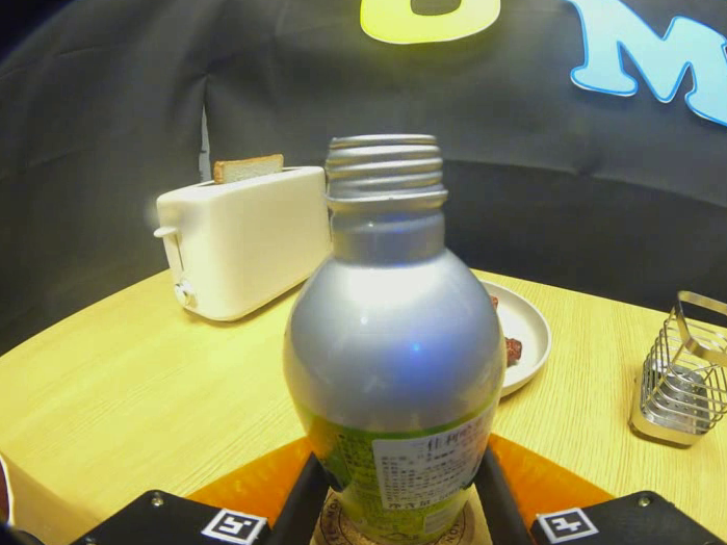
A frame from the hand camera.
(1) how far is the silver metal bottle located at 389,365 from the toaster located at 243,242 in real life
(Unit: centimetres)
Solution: Roughly 32 centimetres in a straight line.
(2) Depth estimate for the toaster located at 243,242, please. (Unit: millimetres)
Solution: Maybe 356 millimetres.
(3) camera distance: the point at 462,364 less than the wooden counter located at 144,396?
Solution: yes
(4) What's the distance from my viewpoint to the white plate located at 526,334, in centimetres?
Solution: About 27 centimetres from the camera.
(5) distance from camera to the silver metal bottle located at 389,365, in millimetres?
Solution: The silver metal bottle located at 389,365 sits about 68 millimetres away.
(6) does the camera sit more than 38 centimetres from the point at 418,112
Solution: yes
